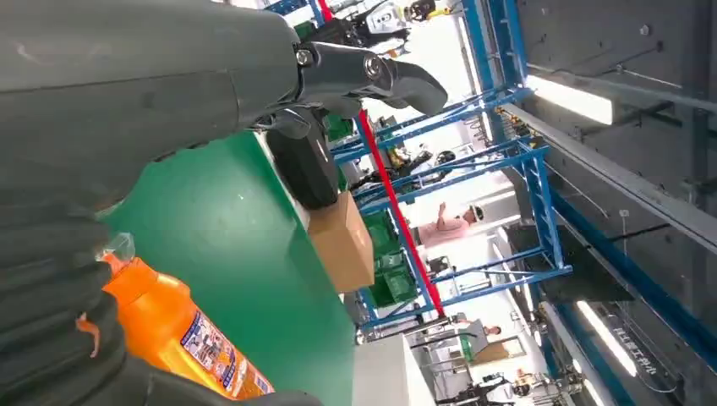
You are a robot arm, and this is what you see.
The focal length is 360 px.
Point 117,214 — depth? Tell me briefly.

It's roughly 0.38 m from the lens.

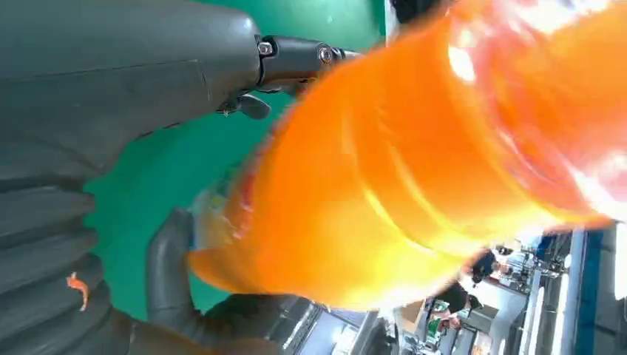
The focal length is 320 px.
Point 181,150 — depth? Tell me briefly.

It's roughly 0.32 m from the lens.

